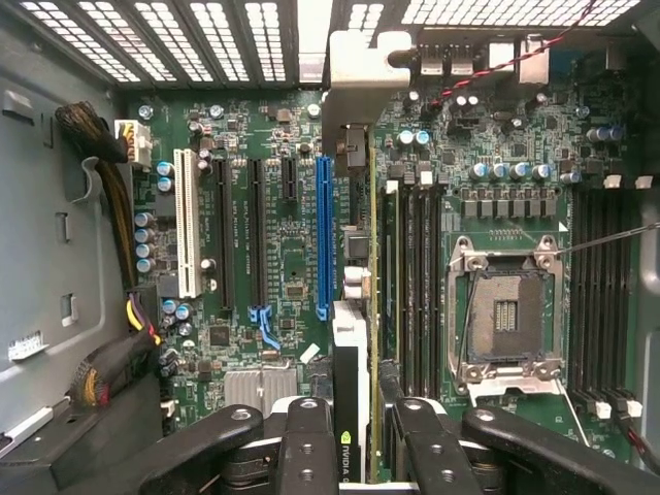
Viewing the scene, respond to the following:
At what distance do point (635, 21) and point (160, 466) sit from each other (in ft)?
0.935

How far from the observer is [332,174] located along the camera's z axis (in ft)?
0.826

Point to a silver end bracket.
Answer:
(361,67)

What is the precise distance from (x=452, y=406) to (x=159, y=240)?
0.700 ft

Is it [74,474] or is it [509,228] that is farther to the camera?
[509,228]

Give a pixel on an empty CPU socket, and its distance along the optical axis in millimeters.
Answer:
[504,309], 260 millimeters

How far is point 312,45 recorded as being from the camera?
0.188m

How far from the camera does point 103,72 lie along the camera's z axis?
0.691 ft

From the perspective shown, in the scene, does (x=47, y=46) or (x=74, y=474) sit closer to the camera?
(x=74, y=474)

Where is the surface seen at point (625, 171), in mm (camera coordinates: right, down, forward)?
(190, -52, 257)

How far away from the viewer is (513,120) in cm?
24.3

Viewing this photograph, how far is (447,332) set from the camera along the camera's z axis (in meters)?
0.259

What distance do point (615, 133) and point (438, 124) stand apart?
4.37 inches

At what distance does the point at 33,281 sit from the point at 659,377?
351 millimetres

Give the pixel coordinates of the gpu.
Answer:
(349, 309)

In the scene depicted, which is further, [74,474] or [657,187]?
[657,187]

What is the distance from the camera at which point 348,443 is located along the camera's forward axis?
4.72 inches

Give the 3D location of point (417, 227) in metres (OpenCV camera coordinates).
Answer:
(0.055, -0.016, 0.252)

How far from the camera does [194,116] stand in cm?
24.2

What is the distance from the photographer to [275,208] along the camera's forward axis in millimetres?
249
